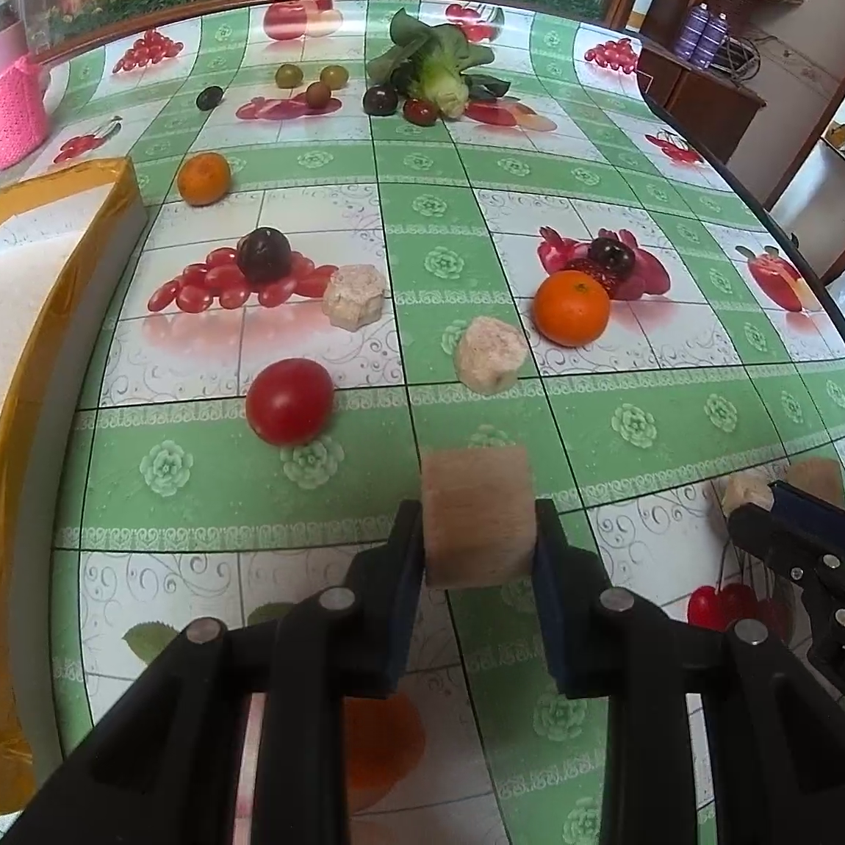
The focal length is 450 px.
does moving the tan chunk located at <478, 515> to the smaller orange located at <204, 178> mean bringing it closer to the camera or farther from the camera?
Farther.
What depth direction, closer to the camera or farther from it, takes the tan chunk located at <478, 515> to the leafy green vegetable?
Farther.
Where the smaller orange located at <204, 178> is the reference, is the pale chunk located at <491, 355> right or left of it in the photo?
Right.
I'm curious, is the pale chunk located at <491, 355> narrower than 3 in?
Yes.
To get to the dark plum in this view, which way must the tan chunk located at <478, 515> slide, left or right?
Left.
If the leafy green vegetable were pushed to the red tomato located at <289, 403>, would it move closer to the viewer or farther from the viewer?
Closer.
